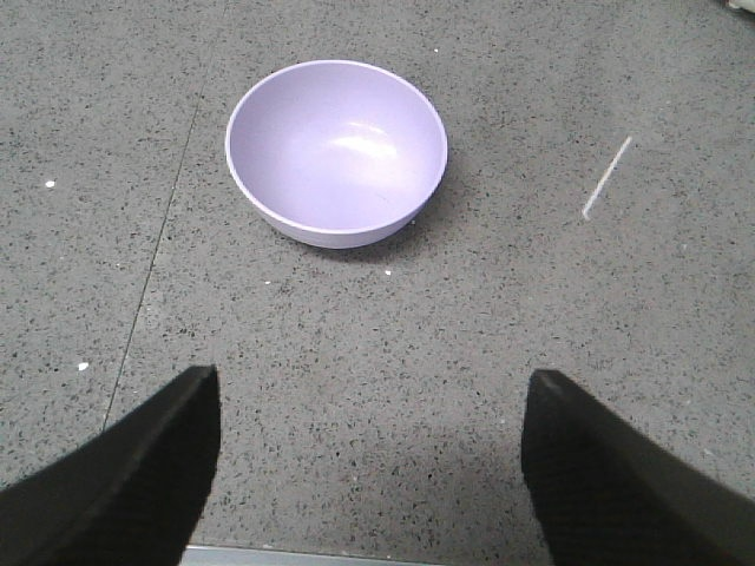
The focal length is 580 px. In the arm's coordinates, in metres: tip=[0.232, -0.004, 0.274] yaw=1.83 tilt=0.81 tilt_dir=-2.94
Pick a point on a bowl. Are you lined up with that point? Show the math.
Bowl: pixel (336, 146)
Spot straight below the gripper: (344, 488)
Error right in the image ≈ -0.012 m
Error up in the image ≈ 0.218 m
Image right, in the arm's axes = (cos(yaw), sin(yaw)) = (cos(1.83), sin(1.83)) = (-0.256, 0.967)
Image up, in the arm's axes = (-sin(yaw), cos(yaw)) = (-0.967, -0.256)
Move = error right · image right + error up · image up = -0.012 · (-0.256, 0.967) + 0.218 · (-0.967, -0.256) = (-0.208, -0.067) m
New position = tip + move = (0.232, -0.004) + (-0.208, -0.067) = (0.024, -0.071) m
Length of the move = √((-0.208)² + (-0.067)²) = 0.219 m
Lined up (within 0.02 m)? 0.219 ≥ 0.02, so no
